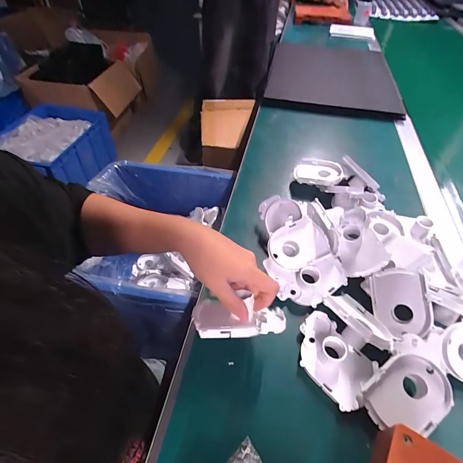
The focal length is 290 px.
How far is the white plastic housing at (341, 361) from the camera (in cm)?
33.9
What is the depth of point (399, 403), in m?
0.301
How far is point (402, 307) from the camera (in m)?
0.360
